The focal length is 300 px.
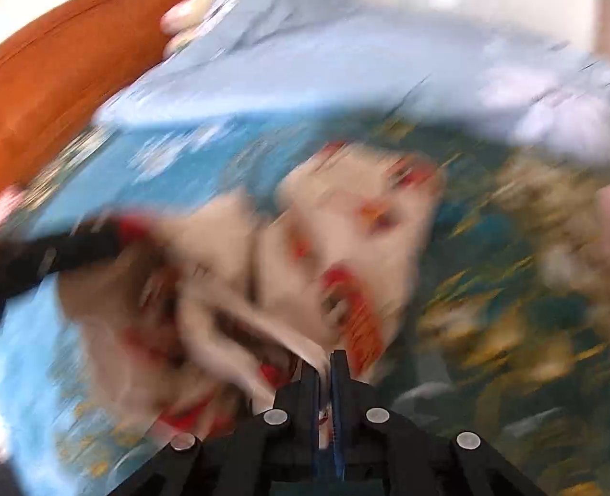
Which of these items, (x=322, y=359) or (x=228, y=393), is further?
(x=228, y=393)

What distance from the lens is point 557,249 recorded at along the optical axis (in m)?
0.18

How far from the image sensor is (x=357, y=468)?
0.06 meters

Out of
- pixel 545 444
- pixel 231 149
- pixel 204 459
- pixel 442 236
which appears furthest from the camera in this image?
pixel 231 149

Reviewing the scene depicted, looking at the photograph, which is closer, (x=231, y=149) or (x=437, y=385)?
(x=437, y=385)

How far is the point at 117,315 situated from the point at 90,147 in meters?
0.81

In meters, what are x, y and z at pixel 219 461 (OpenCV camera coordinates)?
(-0.024, 0.055, 0.059)

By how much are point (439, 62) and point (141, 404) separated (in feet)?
1.93

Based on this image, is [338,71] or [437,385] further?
[338,71]

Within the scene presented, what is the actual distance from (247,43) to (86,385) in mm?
973

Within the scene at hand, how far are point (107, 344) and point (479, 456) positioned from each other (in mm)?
162

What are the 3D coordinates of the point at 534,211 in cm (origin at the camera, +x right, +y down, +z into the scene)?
(21.7, -4.3, 21.6)

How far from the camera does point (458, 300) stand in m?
0.18

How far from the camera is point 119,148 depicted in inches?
22.47

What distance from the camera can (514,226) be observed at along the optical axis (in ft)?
0.69

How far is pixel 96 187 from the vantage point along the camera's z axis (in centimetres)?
49.9

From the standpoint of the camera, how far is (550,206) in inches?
8.52

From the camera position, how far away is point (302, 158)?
34.7cm

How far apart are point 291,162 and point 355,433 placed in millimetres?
319

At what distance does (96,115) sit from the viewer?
2.362 ft

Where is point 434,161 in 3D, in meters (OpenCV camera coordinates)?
(0.141, -0.099, 0.292)

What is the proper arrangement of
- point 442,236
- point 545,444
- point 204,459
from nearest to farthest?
point 204,459, point 545,444, point 442,236

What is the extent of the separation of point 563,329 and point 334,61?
0.56 meters
